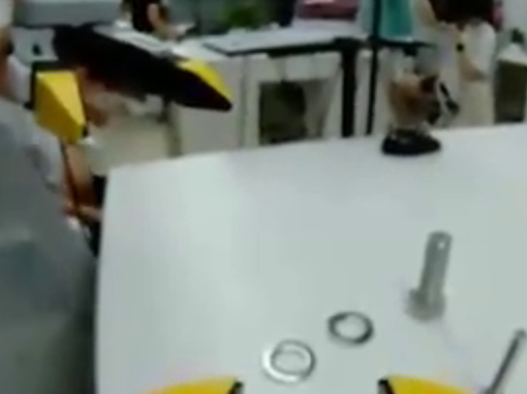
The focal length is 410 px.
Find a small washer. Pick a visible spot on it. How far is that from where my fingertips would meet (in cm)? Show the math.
Where the fingertips would meet: at (305, 387), depth ~ 12.5 cm
Small washer: at (289, 361), depth ~ 26.3 cm
Ahead = object depth - fingertip depth = 26.3 - 12.5 = 13.8 cm
Right of the fingertips ~ -0.6 cm
Down from the fingertips ~ 4.8 cm
Distance = sqrt(ahead**2 + right**2 + down**2) = sqrt(13.8**2 + (-0.6)**2 + 4.8**2) = 14.6 cm
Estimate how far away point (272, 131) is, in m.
2.458
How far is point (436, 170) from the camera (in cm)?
58.7
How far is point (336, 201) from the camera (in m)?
0.490
